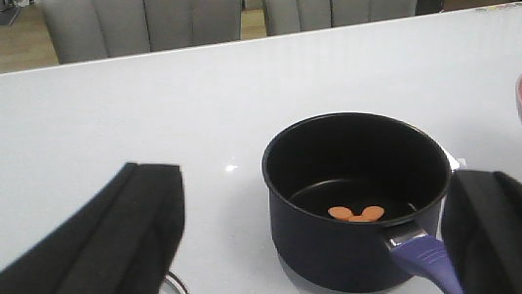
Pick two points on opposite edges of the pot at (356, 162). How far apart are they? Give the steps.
Physical size ≈ 17.6 cm
Edge pixels: (353, 113), (370, 291)
Size in pixels = √((370 − 353)² + (291 − 113)²) = 179 px
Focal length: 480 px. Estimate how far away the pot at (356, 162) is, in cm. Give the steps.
Depth = focal length × physical size ÷ size in pixels = 480 × 17.6 ÷ 179 = 47.2 cm
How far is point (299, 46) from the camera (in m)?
0.911
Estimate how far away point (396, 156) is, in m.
0.495
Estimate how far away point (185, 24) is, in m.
1.347
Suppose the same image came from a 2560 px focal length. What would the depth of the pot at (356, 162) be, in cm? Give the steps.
Depth = focal length × physical size ÷ size in pixels = 2560 × 17.6 ÷ 179 = 251.7 cm
